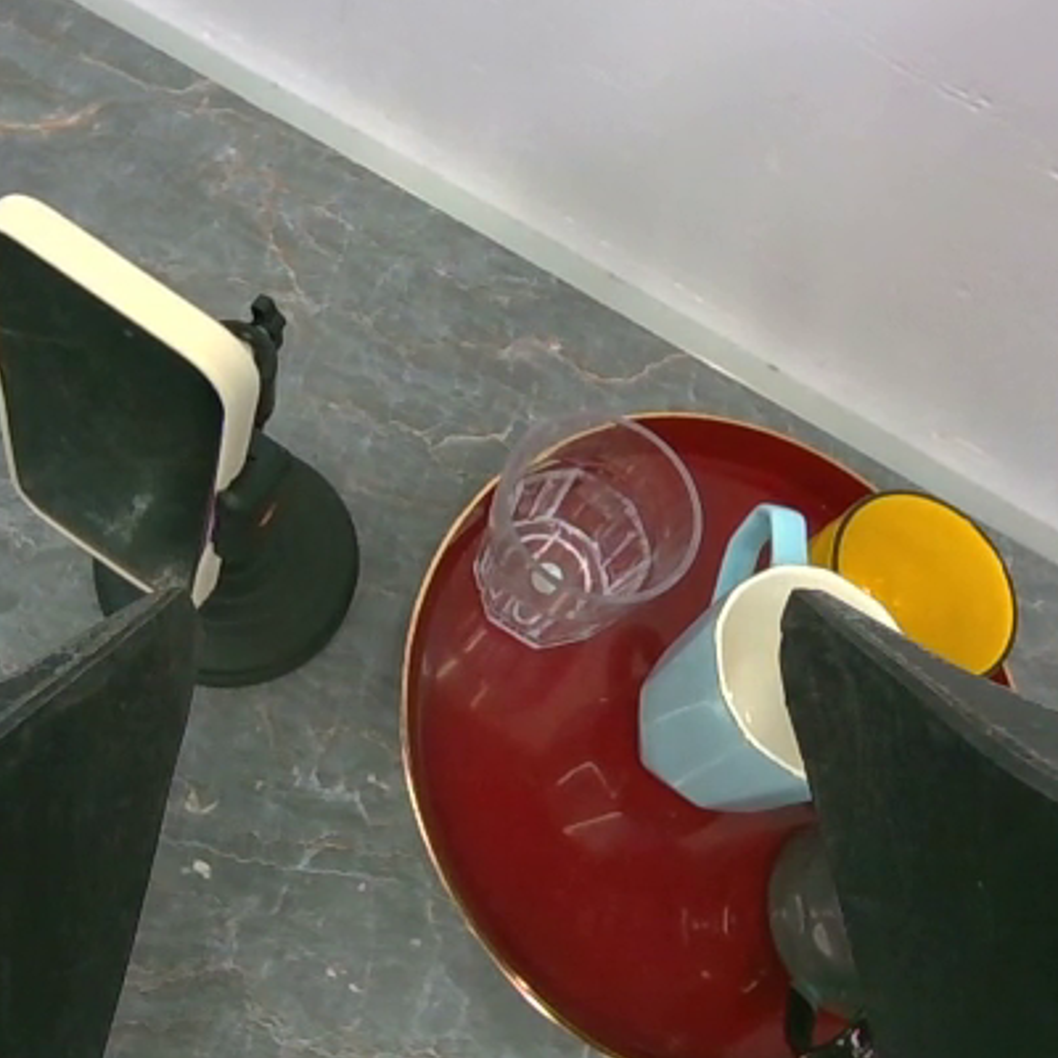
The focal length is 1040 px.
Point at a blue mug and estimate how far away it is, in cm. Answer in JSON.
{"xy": [739, 694], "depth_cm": 39.6}
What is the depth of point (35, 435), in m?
0.298
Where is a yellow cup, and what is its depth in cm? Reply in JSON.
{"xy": [924, 583], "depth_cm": 47.3}
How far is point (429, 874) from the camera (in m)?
0.421
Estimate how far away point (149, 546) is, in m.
0.318
